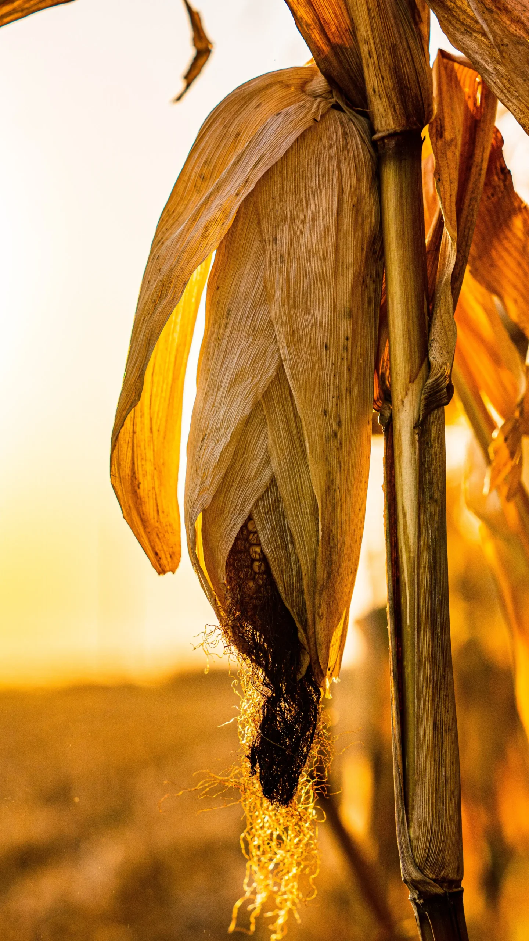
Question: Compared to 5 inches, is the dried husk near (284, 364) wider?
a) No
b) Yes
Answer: a) No

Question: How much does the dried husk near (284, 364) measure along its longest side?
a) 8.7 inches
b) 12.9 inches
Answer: a) 8.7 inches

